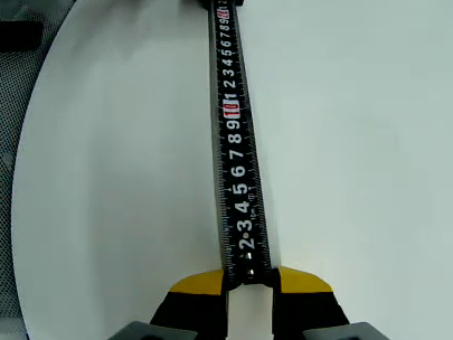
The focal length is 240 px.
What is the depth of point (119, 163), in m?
0.147
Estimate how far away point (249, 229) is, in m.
0.113
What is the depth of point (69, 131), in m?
0.155
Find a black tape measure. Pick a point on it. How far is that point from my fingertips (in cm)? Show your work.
Where the fingertips would meet: at (259, 259), depth ≈ 12.5 cm
Black tape measure: at (239, 196), depth ≈ 11.8 cm
Forward = object depth - fingertip depth = 11.8 - 12.5 = -0.7 cm
Right of the fingertips ≈ -1.0 cm
Down from the fingertips ≈ -3.9 cm
Distance = √(forward² + right² + down²) = √((-0.7)² + (-1.0)² + (-3.9)²) = 4.1 cm
